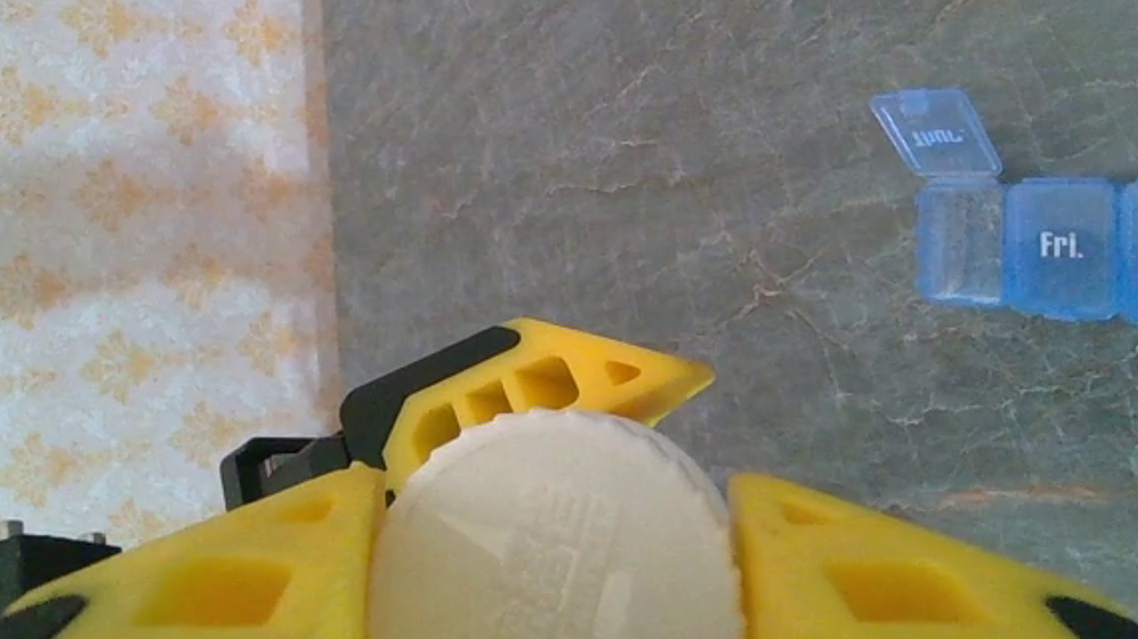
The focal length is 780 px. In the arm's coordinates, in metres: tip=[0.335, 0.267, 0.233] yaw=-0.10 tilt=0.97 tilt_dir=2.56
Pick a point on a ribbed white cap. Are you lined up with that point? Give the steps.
Ribbed white cap: at (554, 566)
Where the gripper would land if lowered vertically: (564, 512)
Gap right in the image ≈ 0.010 m
Gap up in the image ≈ 0.001 m
Image right, in the arm's axes = (cos(yaw), sin(yaw)) = (cos(-0.10), sin(-0.10)) = (0.995, -0.100)
Image up, in the arm's axes = (-sin(yaw), cos(yaw)) = (0.100, 0.995)
Move = gap right * image right + gap up * image up = 0.010 * (0.995, -0.100) + 0.001 * (0.100, 0.995) = (0.010, 0.000) m
Goal = tip + move = (0.335, 0.267) + (0.010, 0.000) = (0.345, 0.267) m
Length of the move = sqrt(0.010^2 + 0.000^2) = 0.010 m
Lined up (within 0.02 m)? 0.010 < 0.02, so yes
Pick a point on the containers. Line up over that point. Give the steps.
Containers: at (1063, 246)
Where the gripper would land if lowered vertically: (564, 512)
Gap right in the image ≈ -0.015 m, after correcting for the viewing angle (in raw pixels, the point is right of the landing spot)
Gap up in the image ≈ 0.020 m
Image right, in the arm's axes = (cos(yaw), sin(yaw)) = (cos(-0.10), sin(-0.10)) = (0.995, -0.100)
Image up, in the arm's axes = (-sin(yaw), cos(yaw)) = (0.100, 0.995)
Move = gap right * image right + gap up * image up = -0.015 * (0.995, -0.100) + 0.020 * (0.100, 0.995) = (-0.013, 0.021) m
Goal = tip + move = (0.335, 0.267) + (-0.013, 0.021) = (0.322, 0.288) m
Length of the move = sqrt((-0.013)^2 + 0.021^2) = 0.025 m
Lined up already (within 0.02 m)? 0.025 >= 0.02, so no
